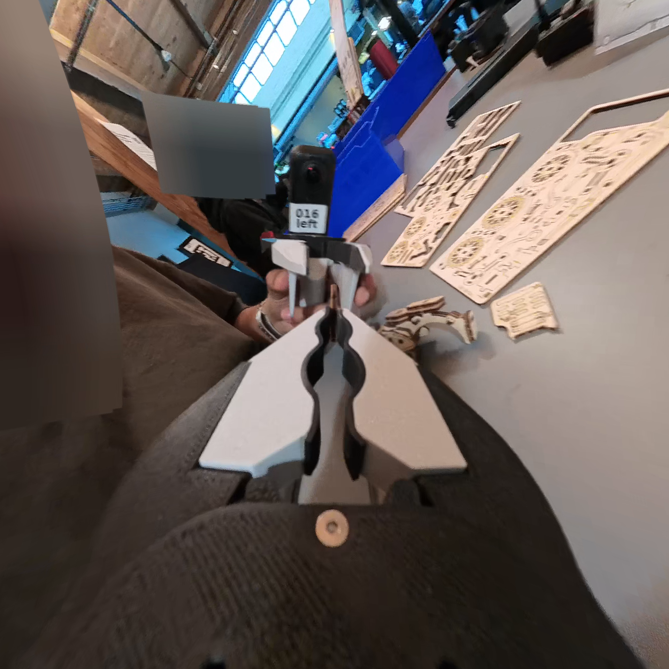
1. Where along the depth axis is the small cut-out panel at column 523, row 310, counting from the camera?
16.5 centimeters
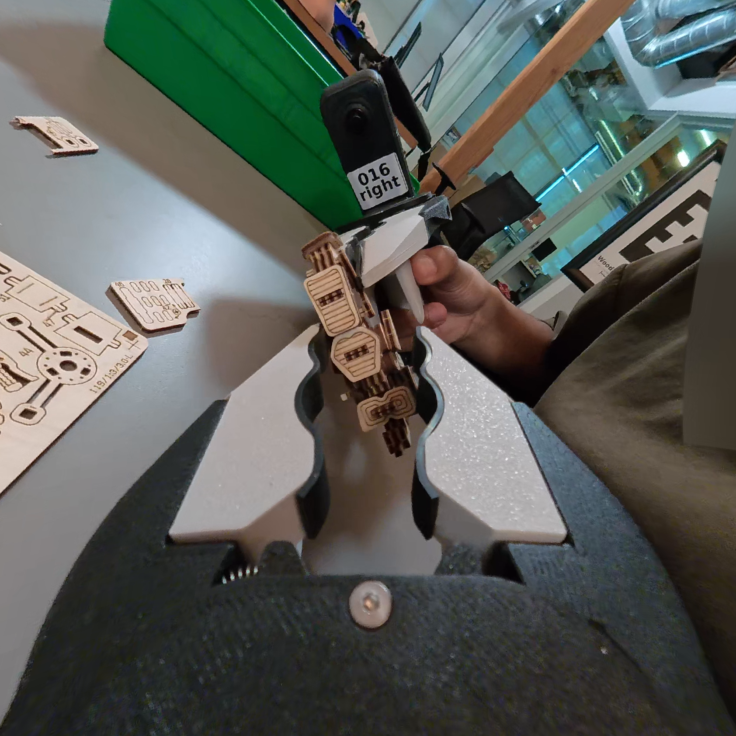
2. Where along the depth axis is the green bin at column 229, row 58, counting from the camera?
28.7 centimeters
